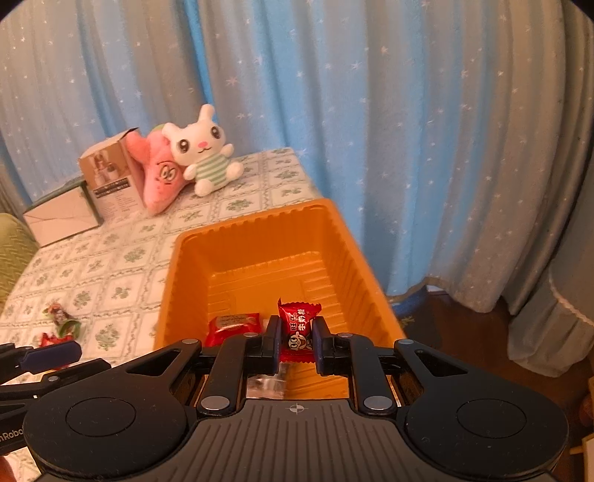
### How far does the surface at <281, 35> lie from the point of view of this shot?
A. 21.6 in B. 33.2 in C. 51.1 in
A.

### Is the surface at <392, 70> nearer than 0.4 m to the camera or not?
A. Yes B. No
B.

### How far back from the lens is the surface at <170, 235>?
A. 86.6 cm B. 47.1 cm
B.

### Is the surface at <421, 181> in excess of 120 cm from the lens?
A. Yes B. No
B.

